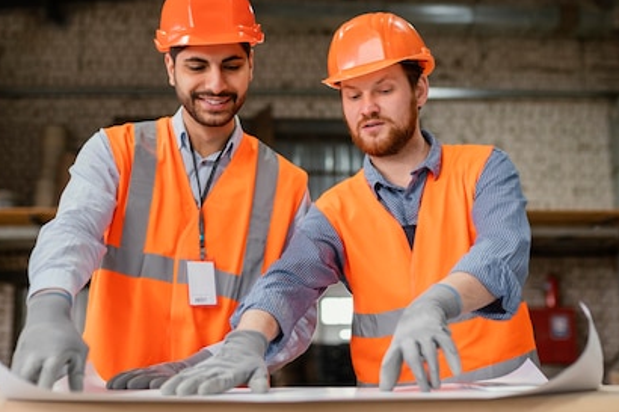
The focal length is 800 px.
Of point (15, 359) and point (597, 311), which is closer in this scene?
point (15, 359)

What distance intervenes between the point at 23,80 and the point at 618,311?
27.9ft

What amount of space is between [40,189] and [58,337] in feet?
27.4

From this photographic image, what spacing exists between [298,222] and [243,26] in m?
0.59

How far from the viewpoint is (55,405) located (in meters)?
0.94

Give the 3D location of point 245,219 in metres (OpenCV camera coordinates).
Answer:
(-0.18, 0.04, 2.30)

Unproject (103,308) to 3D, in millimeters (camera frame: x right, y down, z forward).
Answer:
(-547, 273, 2120)

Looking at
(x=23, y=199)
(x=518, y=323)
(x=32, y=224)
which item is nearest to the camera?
(x=518, y=323)

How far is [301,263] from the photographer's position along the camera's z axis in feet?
6.36

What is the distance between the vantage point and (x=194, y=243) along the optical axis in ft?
7.26

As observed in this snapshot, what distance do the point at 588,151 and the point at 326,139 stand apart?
3.63 metres

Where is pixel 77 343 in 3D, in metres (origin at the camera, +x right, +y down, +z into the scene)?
(-0.42, 0.25, 1.43)

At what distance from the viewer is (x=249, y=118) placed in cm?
1060

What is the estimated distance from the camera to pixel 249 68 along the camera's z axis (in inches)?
92.6

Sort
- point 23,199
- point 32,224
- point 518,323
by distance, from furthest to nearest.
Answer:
point 23,199 → point 32,224 → point 518,323

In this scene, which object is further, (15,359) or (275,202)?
(275,202)

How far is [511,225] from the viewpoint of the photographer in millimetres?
1900

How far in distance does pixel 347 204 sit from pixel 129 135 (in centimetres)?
67

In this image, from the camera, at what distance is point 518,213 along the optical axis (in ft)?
6.41

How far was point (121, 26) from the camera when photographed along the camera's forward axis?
10777mm

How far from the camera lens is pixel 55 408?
93 cm

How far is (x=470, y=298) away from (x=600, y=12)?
997cm

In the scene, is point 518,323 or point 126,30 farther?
point 126,30
